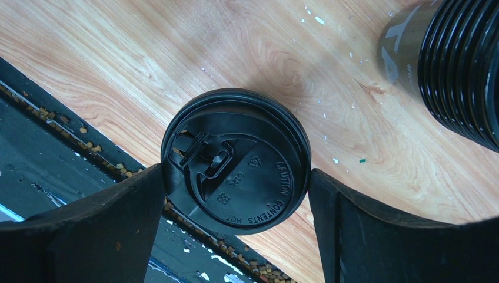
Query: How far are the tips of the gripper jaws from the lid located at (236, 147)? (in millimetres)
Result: The lid located at (236, 147) is 22 millimetres away.
